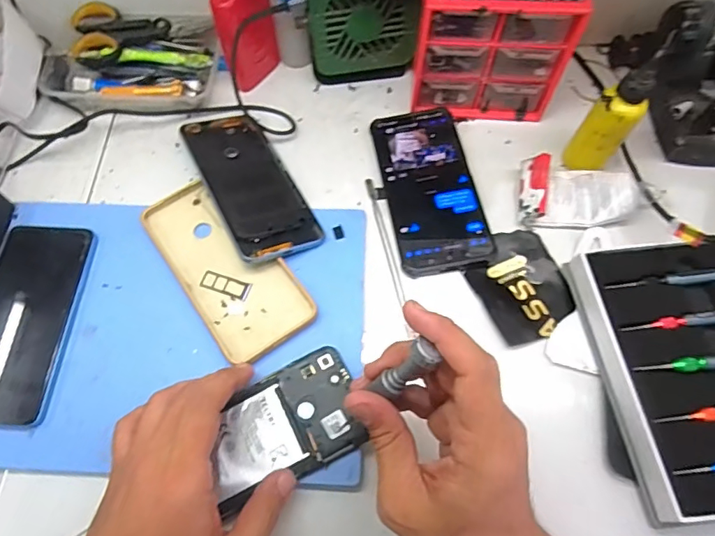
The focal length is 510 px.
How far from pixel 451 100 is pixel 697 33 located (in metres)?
0.200

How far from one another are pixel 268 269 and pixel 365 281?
0.079 m

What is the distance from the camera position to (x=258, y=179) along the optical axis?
45.0 centimetres

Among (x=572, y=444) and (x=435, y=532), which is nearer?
(x=435, y=532)

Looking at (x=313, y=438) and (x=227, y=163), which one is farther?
(x=227, y=163)

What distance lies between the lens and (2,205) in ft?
1.409

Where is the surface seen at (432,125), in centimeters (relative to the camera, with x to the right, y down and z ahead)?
(7.0, -13.4, 48.4)

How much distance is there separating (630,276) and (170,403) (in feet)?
1.114

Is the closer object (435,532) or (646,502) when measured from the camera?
(435,532)

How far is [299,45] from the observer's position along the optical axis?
20.19 inches

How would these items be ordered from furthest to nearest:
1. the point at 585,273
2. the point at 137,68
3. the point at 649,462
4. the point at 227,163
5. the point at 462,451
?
the point at 137,68, the point at 227,163, the point at 585,273, the point at 649,462, the point at 462,451

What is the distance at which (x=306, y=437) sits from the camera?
349 millimetres

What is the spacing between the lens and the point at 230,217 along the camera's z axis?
415 millimetres

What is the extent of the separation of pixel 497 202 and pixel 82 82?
1.358ft

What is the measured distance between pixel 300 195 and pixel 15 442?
28.9 centimetres

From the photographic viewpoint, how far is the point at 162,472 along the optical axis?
269mm

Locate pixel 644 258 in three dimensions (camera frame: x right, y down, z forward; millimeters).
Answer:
(216, -7, 401)

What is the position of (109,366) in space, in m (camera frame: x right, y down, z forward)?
(-0.189, 0.075, 0.379)

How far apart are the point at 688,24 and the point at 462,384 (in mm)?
378

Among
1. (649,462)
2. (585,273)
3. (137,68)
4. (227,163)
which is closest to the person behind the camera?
(649,462)

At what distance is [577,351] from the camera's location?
395 millimetres

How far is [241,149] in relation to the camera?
47.2 centimetres

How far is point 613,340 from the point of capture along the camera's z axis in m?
0.369
